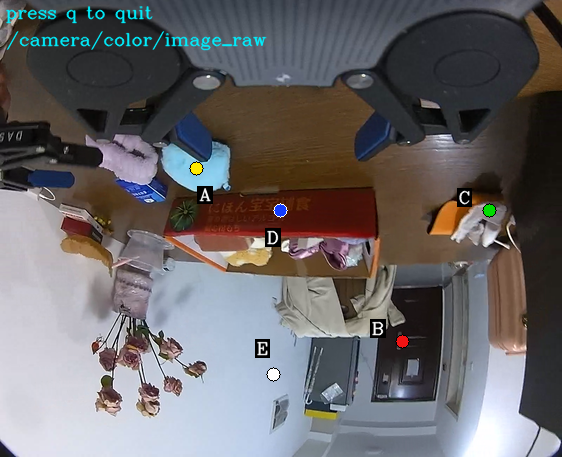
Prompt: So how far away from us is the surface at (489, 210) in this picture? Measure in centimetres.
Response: About 26.8 cm.

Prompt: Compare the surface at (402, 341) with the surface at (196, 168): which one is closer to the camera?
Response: Should be the surface at (196, 168).

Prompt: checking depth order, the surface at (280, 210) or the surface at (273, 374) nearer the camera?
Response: The surface at (280, 210) sits closer.

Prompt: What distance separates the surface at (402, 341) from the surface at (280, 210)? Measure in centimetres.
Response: About 463.0 cm apart.

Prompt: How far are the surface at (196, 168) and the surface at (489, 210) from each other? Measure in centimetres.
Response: Best guess: 37.1 cm.

